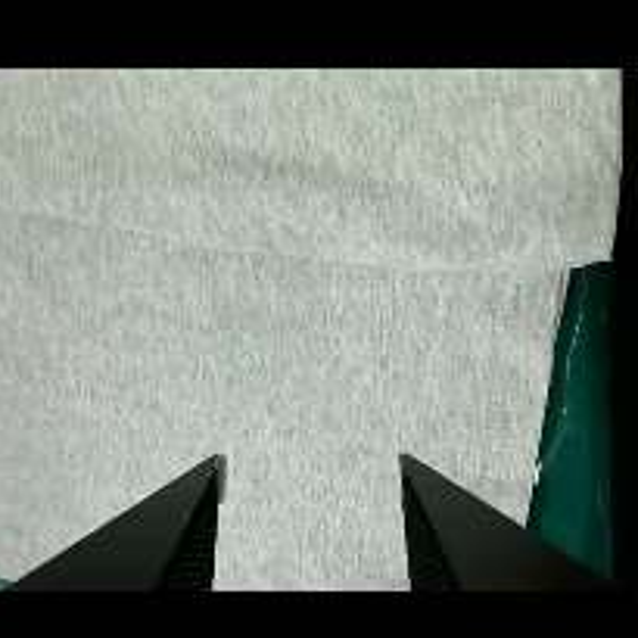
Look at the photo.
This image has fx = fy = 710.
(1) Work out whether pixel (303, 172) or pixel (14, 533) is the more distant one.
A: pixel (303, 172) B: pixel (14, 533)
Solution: B
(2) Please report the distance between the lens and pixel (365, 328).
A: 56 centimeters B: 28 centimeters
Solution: B
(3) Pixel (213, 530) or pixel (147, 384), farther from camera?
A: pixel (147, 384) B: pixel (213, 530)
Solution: A
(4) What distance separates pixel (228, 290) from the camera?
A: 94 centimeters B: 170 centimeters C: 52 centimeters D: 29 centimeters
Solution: D
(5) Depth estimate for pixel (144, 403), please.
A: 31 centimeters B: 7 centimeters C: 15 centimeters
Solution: A
